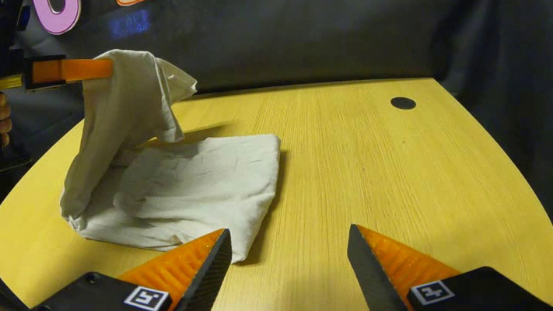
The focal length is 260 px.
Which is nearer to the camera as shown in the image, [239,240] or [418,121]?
[239,240]

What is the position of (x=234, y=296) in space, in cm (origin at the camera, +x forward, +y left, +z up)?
(23.8, 4.8, -18.3)

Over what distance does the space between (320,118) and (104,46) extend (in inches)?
25.59

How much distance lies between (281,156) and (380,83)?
1.207ft

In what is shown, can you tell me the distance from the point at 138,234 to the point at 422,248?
370mm

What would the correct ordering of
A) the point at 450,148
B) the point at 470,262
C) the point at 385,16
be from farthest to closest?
the point at 385,16, the point at 450,148, the point at 470,262

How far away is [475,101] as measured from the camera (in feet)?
1.773

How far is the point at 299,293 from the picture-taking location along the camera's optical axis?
0.232 meters

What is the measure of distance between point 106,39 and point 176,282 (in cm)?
73.6

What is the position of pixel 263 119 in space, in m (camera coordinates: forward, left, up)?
(0.526, 0.028, 0.087)

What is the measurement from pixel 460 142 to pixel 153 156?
545 millimetres

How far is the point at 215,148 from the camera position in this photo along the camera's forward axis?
40.6cm

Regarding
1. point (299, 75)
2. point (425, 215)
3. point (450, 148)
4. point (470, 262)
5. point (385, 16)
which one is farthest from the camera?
point (299, 75)

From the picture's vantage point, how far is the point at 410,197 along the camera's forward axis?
304mm

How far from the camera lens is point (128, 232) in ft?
1.000

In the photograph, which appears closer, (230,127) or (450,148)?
(450,148)

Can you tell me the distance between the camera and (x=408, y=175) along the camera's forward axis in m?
0.336

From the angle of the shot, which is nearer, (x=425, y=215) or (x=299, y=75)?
(x=425, y=215)

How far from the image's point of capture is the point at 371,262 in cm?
10.8

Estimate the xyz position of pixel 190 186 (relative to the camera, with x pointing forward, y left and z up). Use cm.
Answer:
(35.0, 12.7, -5.3)

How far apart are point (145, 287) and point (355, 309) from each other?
21.6 centimetres

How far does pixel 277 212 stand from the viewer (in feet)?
1.077

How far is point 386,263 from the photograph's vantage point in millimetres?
104
